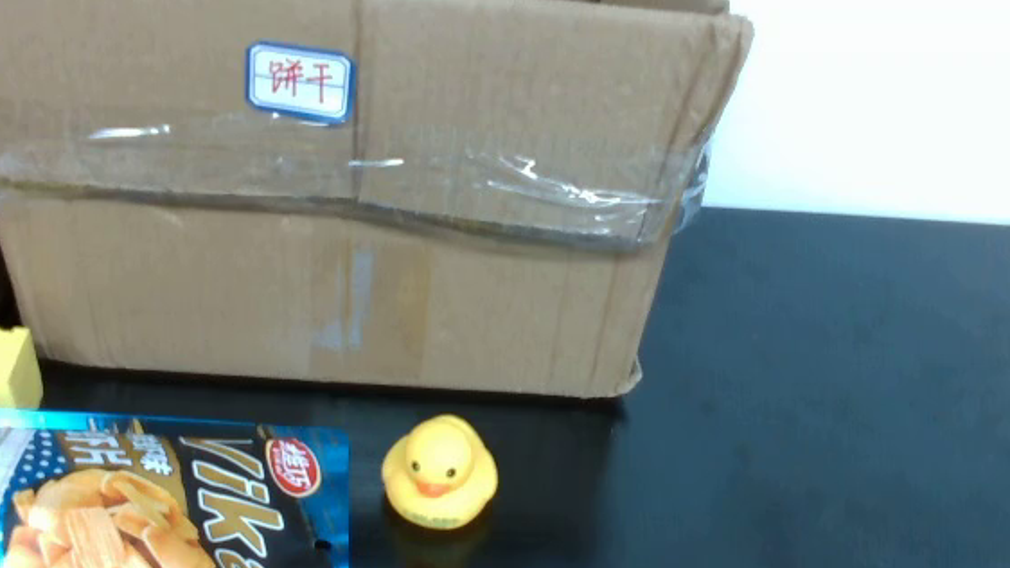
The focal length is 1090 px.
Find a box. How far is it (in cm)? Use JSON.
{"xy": [453, 221], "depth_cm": 43.7}
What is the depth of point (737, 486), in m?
0.482
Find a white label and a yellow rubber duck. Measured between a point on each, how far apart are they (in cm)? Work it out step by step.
White label: pixel (293, 79), depth ≈ 39.5 cm
Yellow rubber duck: pixel (441, 475), depth ≈ 42.5 cm
Gap in the image plane ≈ 15.3 cm
Depth gap = 42.5 - 39.5 = 3.0 cm
Distance = sqrt(gap in the image plane^2 + depth gap^2) = sqrt(15.3^2 + 3.0^2) = 15.6 cm
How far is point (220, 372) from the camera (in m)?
0.505
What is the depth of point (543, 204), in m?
0.427
